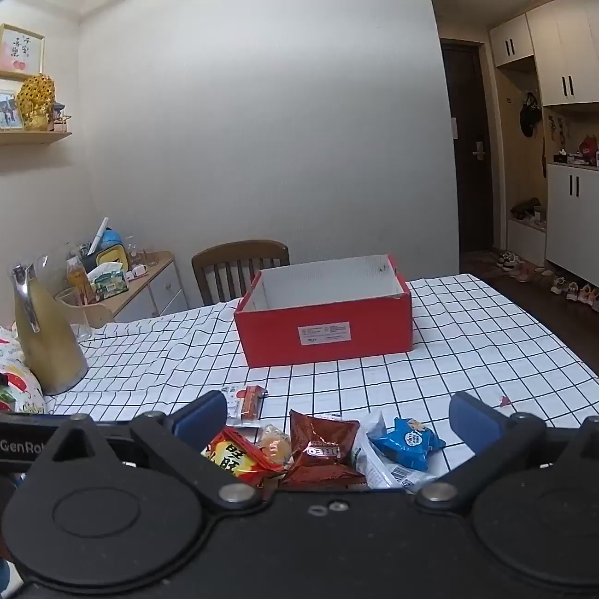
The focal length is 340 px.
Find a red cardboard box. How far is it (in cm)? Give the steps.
Position in the image: (345, 308)
Edge pixels: (235, 321), (411, 301)
Span in pixels = √((411 - 235)² + (321 - 301)²) = 177 px
Real span ≈ 27.3 cm
Depth = focal length · real span / span in pixels = 340 · 27.3 / 177 = 52.4 cm
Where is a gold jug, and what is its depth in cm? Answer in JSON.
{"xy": [53, 354], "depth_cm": 51.8}
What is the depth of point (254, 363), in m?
0.562
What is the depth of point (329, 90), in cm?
115.8
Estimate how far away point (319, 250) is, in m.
1.437
